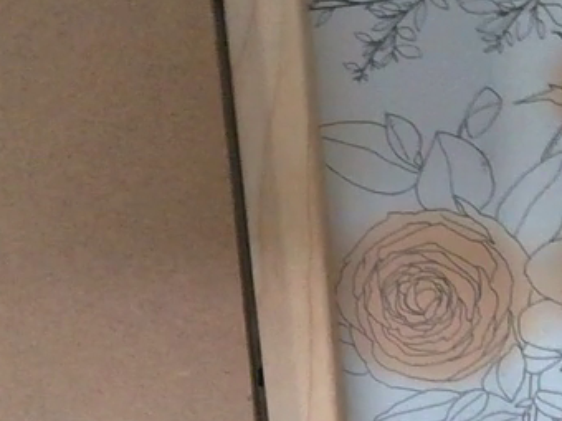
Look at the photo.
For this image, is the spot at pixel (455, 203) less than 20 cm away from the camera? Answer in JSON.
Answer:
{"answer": true}
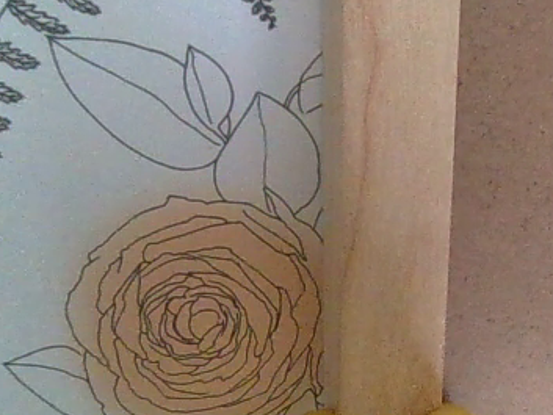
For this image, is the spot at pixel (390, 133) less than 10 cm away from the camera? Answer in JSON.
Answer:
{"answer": true}
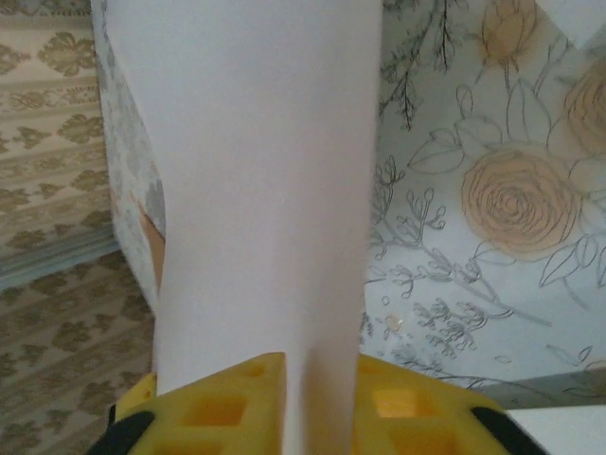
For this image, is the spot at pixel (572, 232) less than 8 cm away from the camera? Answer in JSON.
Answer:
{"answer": false}
